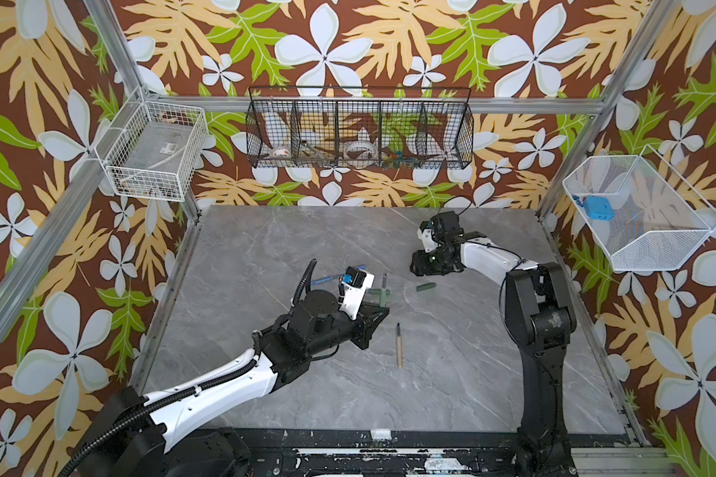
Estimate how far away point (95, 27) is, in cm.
79.4
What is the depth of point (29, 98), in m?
0.623
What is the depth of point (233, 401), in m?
0.518
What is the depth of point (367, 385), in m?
0.873
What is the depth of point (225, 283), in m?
1.058
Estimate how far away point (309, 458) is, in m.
0.778
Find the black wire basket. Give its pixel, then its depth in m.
(296, 126), 0.986 m
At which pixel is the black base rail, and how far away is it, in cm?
(286, 460), 77.2 cm
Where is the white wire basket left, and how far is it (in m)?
(153, 150), 0.874 m
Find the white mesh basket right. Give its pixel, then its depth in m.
(646, 216), 0.824 m
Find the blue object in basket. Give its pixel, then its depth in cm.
(599, 208), 87.2 cm
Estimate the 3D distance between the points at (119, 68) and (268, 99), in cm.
34.9
